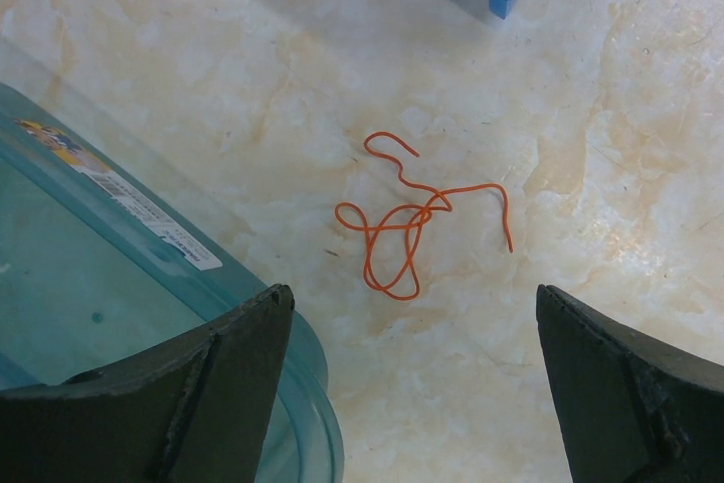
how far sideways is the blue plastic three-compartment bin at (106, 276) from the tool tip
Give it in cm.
Roughly 20.3 centimeters to the left.
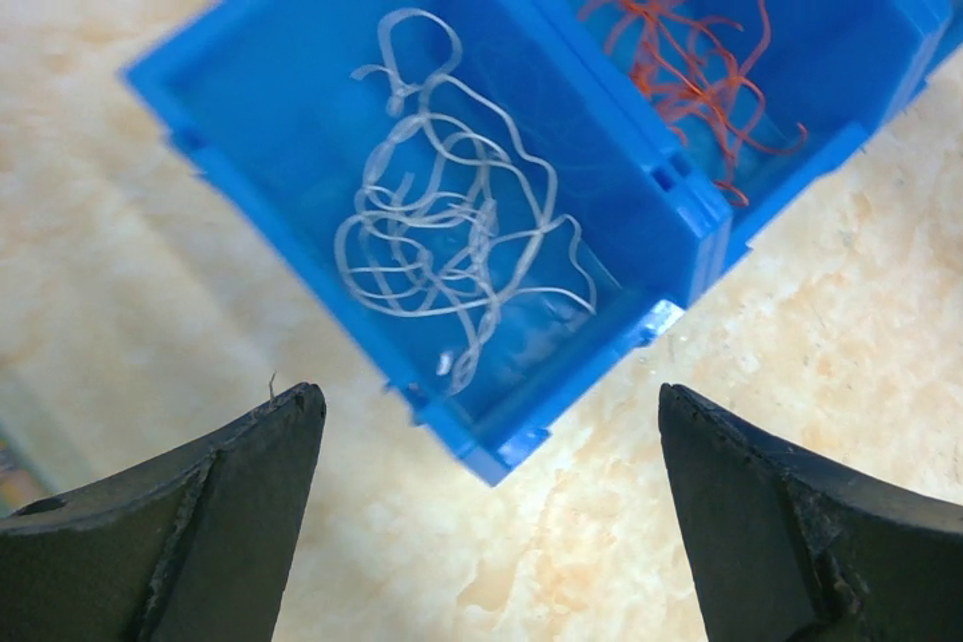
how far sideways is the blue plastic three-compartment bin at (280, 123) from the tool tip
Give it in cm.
Roughly 11.3 centimeters to the left.
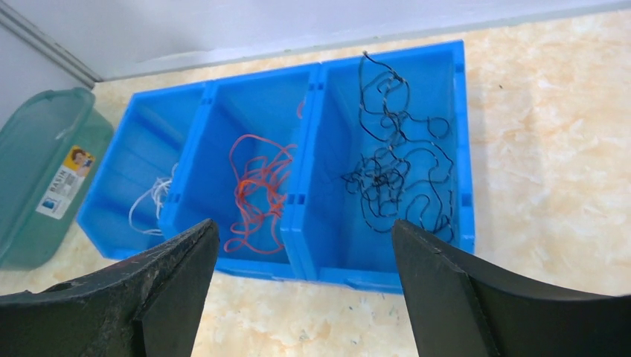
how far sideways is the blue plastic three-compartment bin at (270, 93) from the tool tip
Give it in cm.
Roughly 5.4 centimeters to the left.
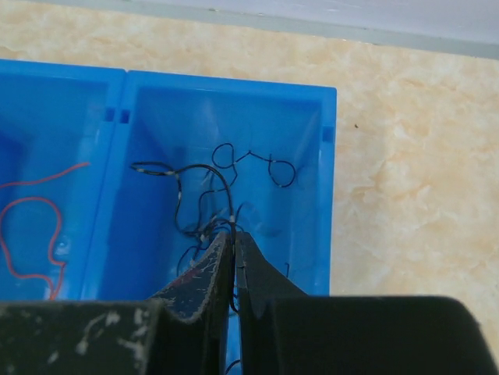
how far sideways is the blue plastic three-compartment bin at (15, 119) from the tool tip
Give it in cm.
Roughly 20.1 centimeters to the left.
